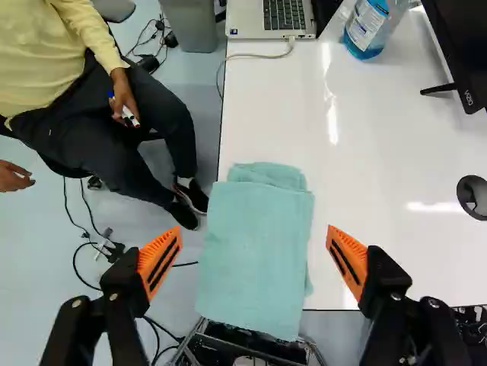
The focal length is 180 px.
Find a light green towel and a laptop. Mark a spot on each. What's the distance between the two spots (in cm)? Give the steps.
Light green towel: at (257, 243), depth ≈ 30.3 cm
Laptop: at (281, 17), depth ≈ 45.0 cm
Offset in the image plane ≈ 52.8 cm
Depth offset = 45.0 - 30.3 = 14.7 cm
Straight-line distance = √(offset in the image plane² + depth offset²) = √(52.8² + 14.7²) = 54.8 cm
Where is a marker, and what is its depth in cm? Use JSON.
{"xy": [130, 115], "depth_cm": 59.5}
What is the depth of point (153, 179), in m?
0.784
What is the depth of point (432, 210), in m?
0.331
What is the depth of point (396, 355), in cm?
7.7
